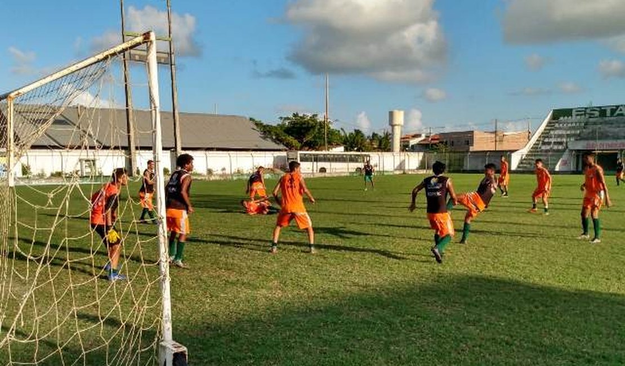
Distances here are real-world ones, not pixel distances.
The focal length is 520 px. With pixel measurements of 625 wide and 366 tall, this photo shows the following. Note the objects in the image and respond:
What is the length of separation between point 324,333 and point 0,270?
4.61m

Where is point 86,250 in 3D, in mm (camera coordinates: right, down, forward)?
(-4313, 1295, 9852)

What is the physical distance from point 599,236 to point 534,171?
45.5 meters

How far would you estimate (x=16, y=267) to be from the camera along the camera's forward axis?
334 inches

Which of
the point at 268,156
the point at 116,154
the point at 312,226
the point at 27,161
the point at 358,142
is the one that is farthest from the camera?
the point at 358,142

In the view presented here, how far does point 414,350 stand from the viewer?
4.73 metres

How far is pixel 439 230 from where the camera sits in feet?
28.3

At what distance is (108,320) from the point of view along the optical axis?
569 centimetres

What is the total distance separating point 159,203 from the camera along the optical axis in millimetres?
4270

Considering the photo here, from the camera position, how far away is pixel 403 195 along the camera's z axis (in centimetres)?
2362

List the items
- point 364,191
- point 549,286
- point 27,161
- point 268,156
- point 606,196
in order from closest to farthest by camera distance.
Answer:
point 549,286 < point 27,161 < point 606,196 < point 364,191 < point 268,156

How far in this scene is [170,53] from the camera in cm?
3069

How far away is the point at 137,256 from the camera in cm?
925

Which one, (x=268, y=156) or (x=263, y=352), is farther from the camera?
(x=268, y=156)

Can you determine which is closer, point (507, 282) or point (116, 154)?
point (116, 154)

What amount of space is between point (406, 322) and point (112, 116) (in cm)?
366

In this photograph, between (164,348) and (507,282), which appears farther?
(507,282)

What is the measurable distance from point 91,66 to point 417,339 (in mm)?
4005

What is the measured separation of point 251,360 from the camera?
4.53 m

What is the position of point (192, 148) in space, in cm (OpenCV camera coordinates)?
(-1270, -366, 5456)

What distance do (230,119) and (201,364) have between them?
197 feet

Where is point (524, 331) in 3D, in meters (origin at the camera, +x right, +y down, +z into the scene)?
(2.14, 1.50, 5.21)

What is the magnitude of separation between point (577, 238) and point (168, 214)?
8.33 m
